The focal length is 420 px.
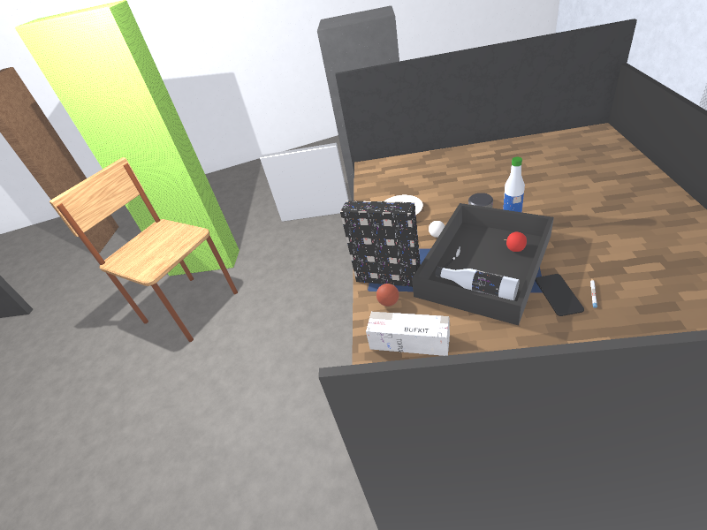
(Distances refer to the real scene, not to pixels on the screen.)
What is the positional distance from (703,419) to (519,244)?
1.984 feet

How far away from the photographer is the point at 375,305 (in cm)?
125.2

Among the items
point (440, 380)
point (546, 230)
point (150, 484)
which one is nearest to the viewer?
point (440, 380)

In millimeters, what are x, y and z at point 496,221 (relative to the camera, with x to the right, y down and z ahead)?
(476, -146, 1399)

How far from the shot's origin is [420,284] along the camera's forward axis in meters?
1.200

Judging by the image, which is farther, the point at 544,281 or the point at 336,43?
the point at 336,43

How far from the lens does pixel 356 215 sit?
1.159 m

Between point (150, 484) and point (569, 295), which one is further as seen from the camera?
point (150, 484)

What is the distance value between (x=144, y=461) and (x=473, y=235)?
164.2 cm

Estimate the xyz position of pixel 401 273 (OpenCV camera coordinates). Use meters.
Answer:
(0.144, 0.025, 1.256)

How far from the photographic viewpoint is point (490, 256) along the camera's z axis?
4.330 ft

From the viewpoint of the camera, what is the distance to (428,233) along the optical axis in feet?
4.807

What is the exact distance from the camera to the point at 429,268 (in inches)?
50.19

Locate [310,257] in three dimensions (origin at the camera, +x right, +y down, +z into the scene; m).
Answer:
(-0.271, -0.047, 2.648)

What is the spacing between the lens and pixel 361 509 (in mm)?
1502

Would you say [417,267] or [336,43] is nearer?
[417,267]

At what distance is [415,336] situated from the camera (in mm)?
1051

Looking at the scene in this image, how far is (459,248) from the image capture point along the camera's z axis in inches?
53.71

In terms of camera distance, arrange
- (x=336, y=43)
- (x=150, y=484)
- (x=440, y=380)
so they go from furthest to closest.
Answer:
(x=336, y=43) > (x=150, y=484) > (x=440, y=380)

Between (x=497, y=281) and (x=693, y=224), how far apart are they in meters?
0.668

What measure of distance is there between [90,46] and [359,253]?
161.8 cm

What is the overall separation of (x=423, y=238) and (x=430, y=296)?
11.79 inches

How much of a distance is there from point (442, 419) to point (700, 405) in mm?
491
